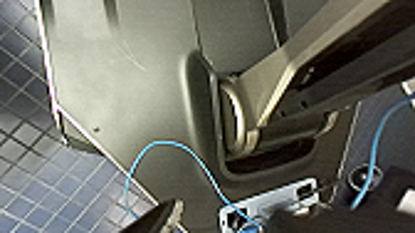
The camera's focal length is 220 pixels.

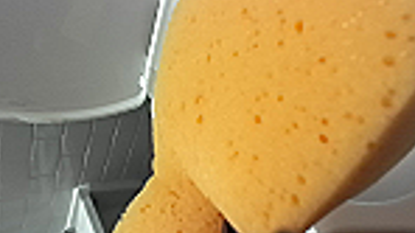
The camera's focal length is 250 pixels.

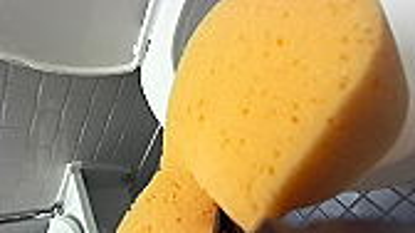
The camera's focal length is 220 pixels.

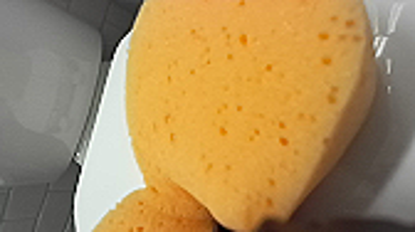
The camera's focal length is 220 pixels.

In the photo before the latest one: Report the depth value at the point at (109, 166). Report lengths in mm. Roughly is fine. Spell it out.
Nine hundred fifty-two millimetres.
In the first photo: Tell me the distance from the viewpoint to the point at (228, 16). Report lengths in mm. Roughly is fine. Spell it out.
Four hundred forty-two millimetres.
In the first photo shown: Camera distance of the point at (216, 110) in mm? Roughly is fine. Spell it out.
Three hundred thirty-nine millimetres.
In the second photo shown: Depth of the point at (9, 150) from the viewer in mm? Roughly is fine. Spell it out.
Six hundred seventy millimetres.
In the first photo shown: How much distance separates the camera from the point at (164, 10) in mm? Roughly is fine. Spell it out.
Three hundred sixty-one millimetres.
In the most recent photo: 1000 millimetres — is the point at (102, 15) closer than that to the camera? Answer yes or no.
Yes.
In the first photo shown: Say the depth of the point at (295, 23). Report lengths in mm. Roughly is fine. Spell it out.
Four hundred fifty millimetres.
